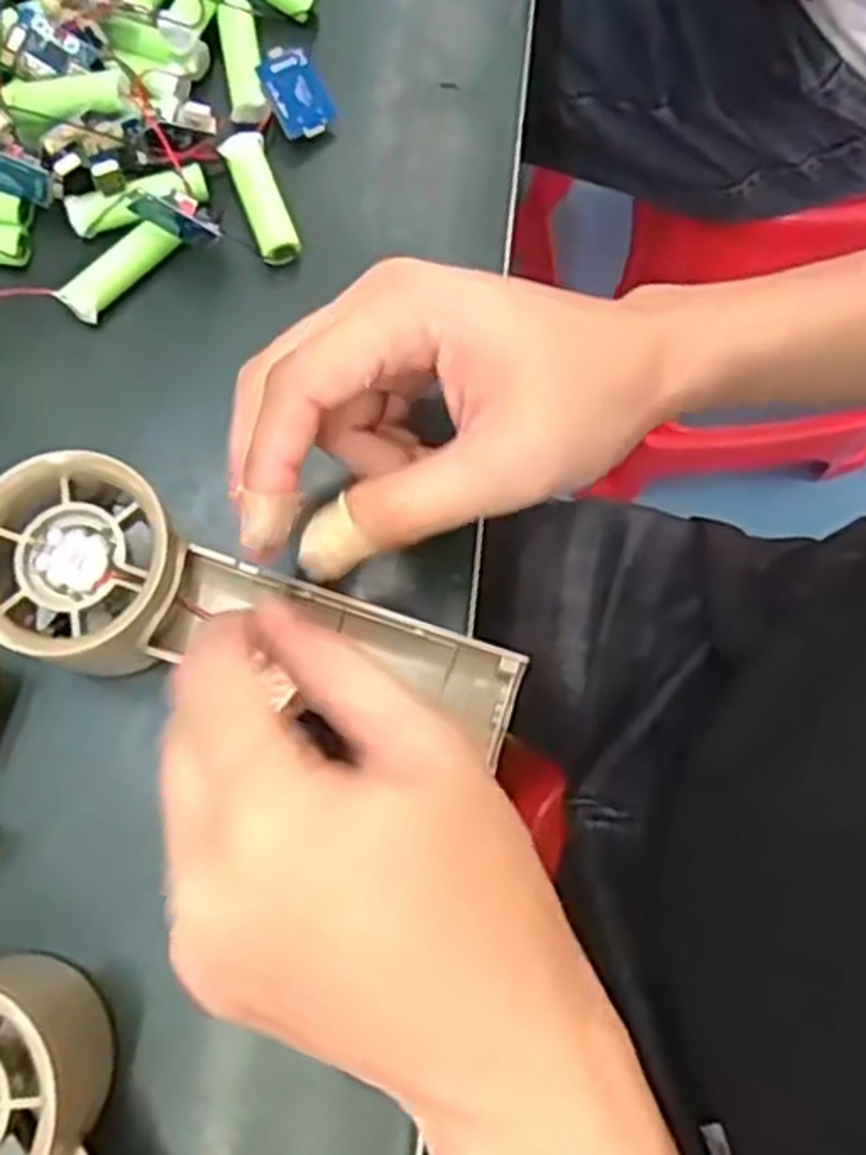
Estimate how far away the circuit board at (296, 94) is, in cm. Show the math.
Edges: (276, 48), (316, 139)
True span ≈ 3.7 cm
Span in pixels = √((316 − 276)² + (139 − 48)²) = 99 px
Focal length ≈ 1000 px
Distance = focal length × true span / span in pixels = 1000 × 3.7 / 99 = 37.4 cm
